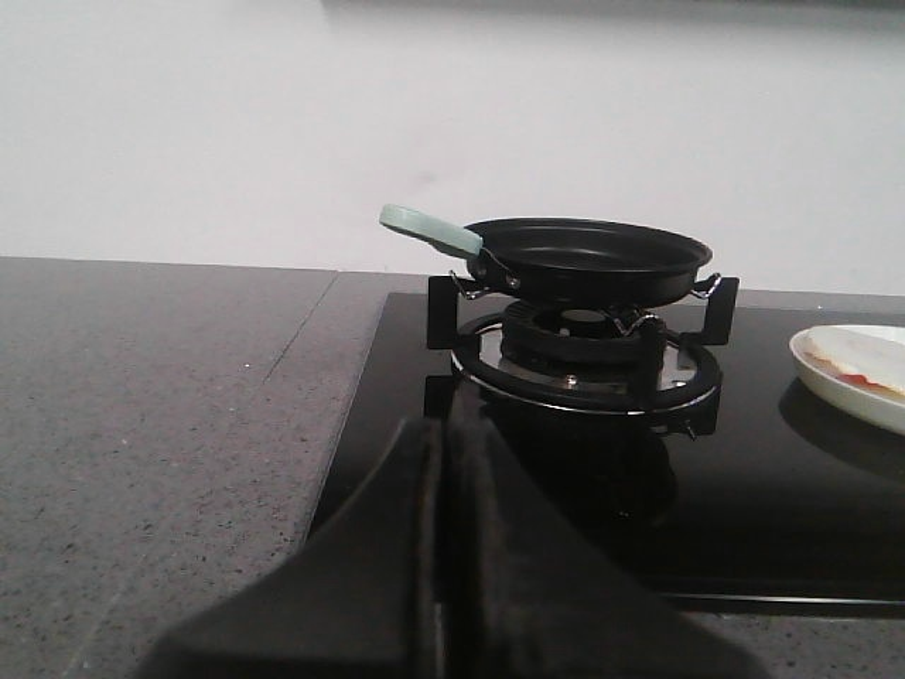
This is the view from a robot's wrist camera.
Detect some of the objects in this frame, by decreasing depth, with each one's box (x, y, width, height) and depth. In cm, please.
1. black frying pan: [380, 205, 331, 103], 50.4 cm
2. white plate: [789, 325, 116, 109], 38.3 cm
3. black gas stove: [143, 277, 762, 401], 9.3 cm

